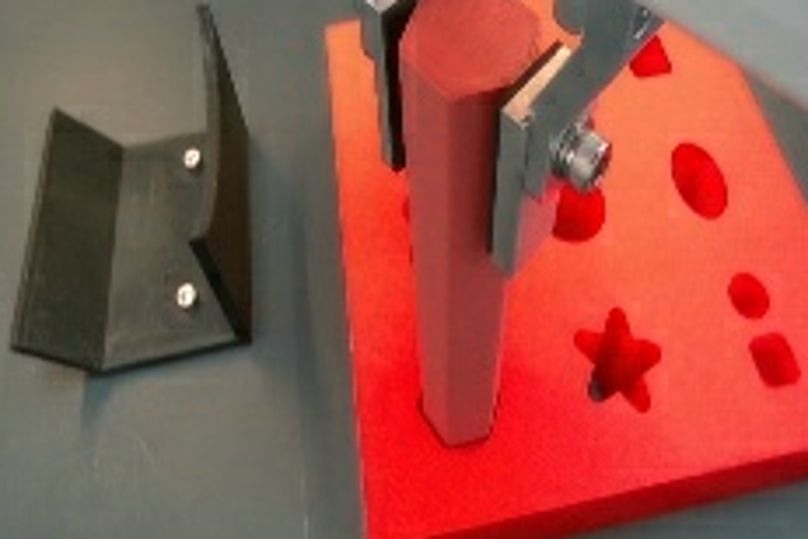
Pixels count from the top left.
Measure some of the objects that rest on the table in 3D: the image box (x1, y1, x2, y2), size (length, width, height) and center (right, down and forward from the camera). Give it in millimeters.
1. black plastic bracket: [10, 7, 252, 371], [116, 107, 65], [-141, -22, 300] mm

